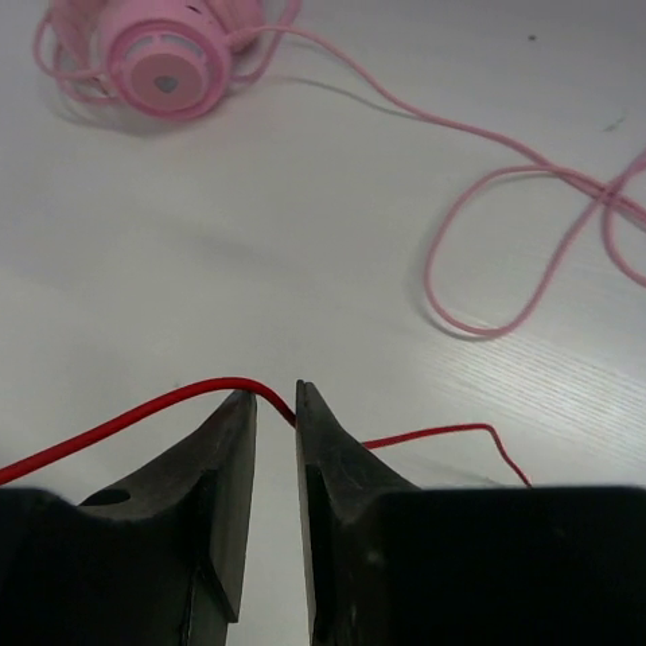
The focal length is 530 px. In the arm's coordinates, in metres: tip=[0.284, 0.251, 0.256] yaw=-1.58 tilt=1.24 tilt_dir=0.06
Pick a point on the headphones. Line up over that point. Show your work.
Headphones: pixel (159, 57)
Going straight down, the gripper lands at: (358, 471)
Error right in the picture ≈ -0.123 m
Error up in the picture ≈ 0.291 m
Picture right, in the arm's axes = (cos(yaw), sin(yaw)) = (cos(-1.58), sin(-1.58)) = (-0.009, -1.000)
Picture up, in the arm's axes = (-sin(yaw), cos(yaw)) = (1.000, -0.009)
Move = error right × picture right + error up × picture up = -0.123 × (-0.009, -1.000) + 0.291 × (1.000, -0.009) = (0.292, 0.120) m
New position = tip + move = (0.284, 0.251) + (0.292, 0.120) = (0.576, 0.371) m
Distance to move = √(0.292² + 0.120²) = 0.316 m
Lined up before the move (within 0.02 m)? 0.316 ≥ 0.02, so no
